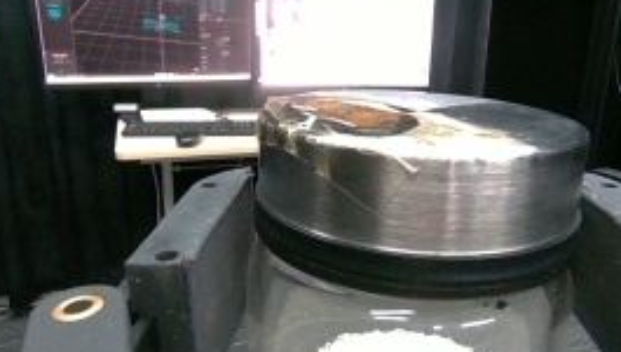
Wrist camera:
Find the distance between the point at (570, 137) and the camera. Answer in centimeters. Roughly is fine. 8 centimeters.
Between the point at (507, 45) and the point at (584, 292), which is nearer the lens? The point at (584, 292).
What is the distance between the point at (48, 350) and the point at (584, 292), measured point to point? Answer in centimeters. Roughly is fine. 8 centimeters.
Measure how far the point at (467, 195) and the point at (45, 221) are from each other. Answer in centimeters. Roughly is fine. 221 centimeters.
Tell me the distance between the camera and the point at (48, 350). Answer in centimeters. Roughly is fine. 6 centimeters.
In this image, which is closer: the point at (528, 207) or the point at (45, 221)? The point at (528, 207).
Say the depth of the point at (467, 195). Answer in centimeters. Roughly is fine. 7 centimeters.
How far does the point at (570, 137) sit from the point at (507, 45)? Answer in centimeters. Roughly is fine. 156 centimeters.
